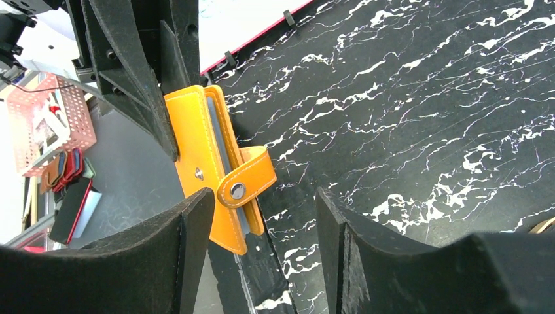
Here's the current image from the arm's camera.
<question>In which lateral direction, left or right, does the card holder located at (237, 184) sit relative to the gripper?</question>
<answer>left</answer>
